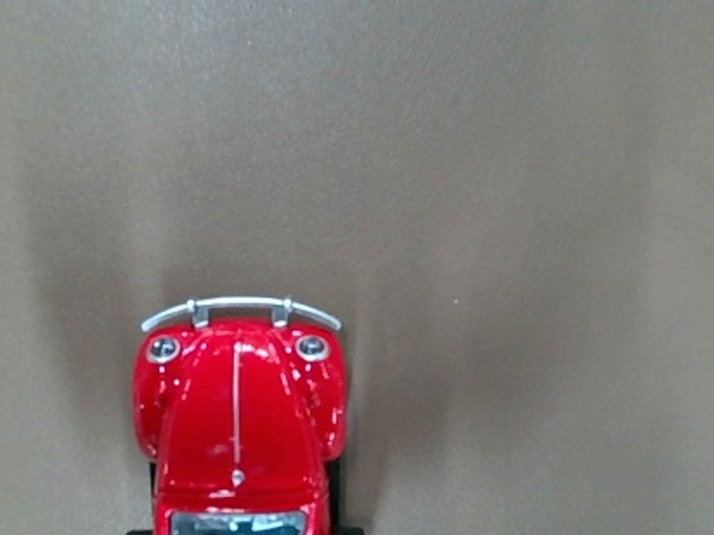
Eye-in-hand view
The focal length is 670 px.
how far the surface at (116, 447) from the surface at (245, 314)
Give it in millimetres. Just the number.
45
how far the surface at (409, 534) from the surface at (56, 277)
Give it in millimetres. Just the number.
102
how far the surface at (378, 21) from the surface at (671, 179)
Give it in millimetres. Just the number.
72
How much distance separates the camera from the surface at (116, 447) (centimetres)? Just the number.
15.1
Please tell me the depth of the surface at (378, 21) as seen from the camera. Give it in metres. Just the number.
0.145
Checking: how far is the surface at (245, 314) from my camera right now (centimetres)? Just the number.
14.9
